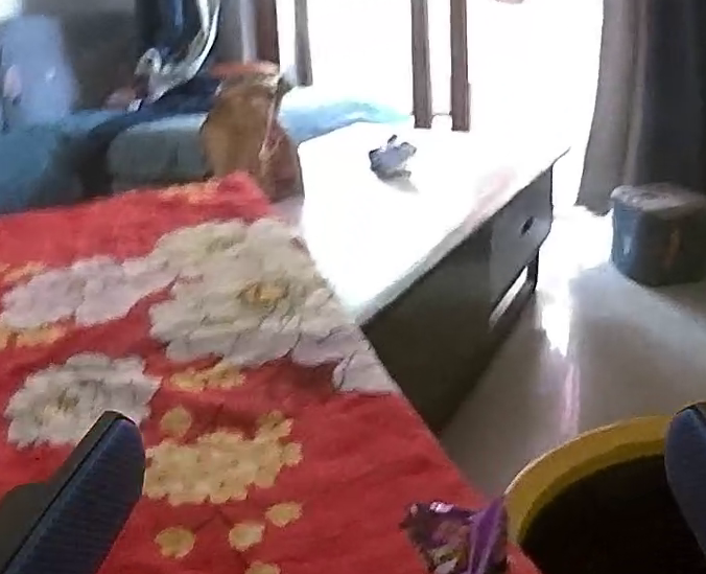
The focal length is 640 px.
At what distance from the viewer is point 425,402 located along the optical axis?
1.107 metres

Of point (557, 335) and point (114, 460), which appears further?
point (557, 335)

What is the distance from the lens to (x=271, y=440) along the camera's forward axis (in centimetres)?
34.0

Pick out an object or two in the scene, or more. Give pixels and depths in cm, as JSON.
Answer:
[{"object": "crumpled purple wrapper", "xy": [468, 564], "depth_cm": 21.1}, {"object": "yellow-rimmed trash bin", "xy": [555, 469], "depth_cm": 38.5}]

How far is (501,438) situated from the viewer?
123.5 centimetres

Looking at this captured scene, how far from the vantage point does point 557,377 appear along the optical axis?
1.413 metres

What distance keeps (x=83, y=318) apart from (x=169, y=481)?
231 millimetres

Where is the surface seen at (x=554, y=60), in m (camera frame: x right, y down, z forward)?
(0.922, -1.043, 2.743)

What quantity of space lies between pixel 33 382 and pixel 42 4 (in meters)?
3.317

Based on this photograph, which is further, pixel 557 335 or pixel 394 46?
pixel 394 46

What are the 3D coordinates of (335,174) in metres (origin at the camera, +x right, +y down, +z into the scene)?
(-0.041, -0.262, 1.488)

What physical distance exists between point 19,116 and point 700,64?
2792 millimetres

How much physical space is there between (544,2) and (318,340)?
2.910 m

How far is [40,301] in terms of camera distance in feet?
1.725

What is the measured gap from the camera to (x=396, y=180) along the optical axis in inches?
55.02

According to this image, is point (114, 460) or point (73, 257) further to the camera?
point (73, 257)

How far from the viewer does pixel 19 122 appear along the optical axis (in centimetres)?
262.3

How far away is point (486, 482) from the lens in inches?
44.15
